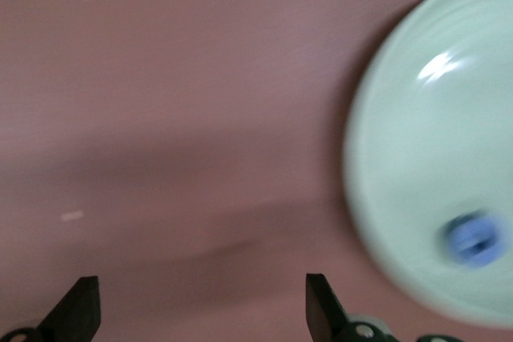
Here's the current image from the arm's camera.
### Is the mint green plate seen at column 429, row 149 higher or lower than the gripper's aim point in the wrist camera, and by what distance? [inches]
2.2 inches up

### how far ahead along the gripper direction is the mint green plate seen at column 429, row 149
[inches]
1.8 inches

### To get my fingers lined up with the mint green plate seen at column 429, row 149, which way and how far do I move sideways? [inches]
5.1 inches to the right

